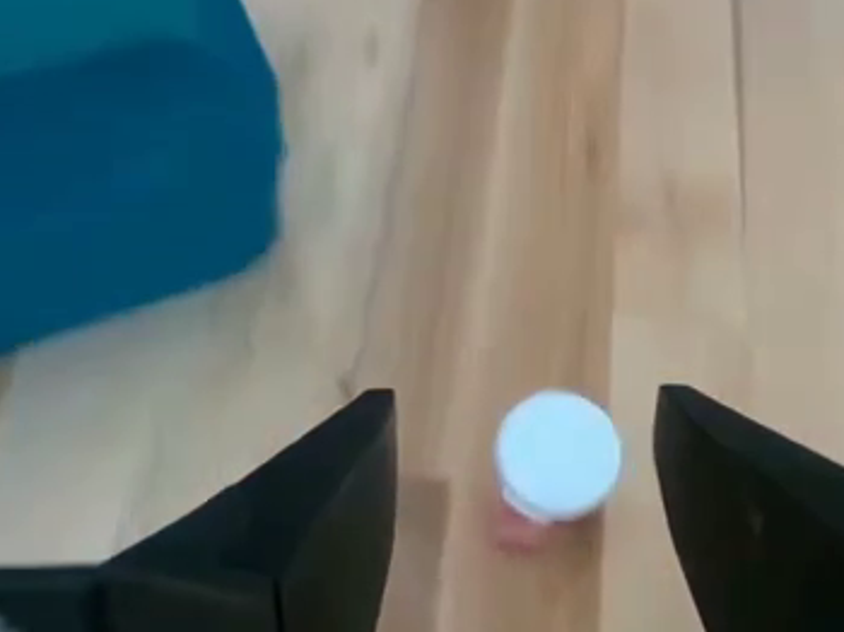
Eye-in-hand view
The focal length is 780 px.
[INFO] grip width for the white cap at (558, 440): 27 mm.
